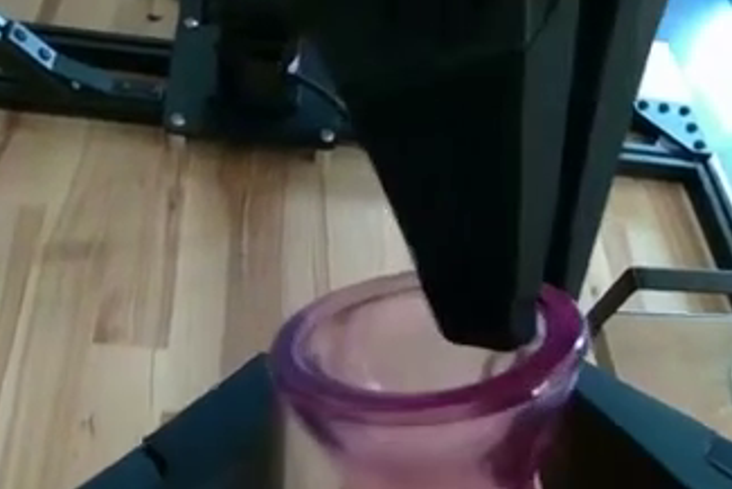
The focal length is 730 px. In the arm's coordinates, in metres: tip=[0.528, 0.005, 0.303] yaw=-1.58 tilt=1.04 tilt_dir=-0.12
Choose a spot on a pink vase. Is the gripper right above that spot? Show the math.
Pink vase: at (429, 411)
Spot straight below the gripper: (411, 378)
Offset right in the image: about -0.003 m
Offset up in the image: about -0.012 m
Image right, in the arm's axes = (cos(yaw), sin(yaw)) = (cos(-1.58), sin(-1.58)) = (-0.009, -1.000)
Image up, in the arm's axes = (-sin(yaw), cos(yaw)) = (1.000, -0.009)
Move = offset right * image right + offset up * image up = -0.003 * (-0.009, -1.000) + (-0.012) * (1.000, -0.009) = (-0.012, 0.003) m
Goal = tip + move = (0.528, 0.005) + (-0.012, 0.003) = (0.516, 0.008) m
Distance to move = sqrt((-0.012)^2 + 0.003^2) = 0.012 m
Lined up (within 0.02 m)? 0.012 < 0.02, so yes
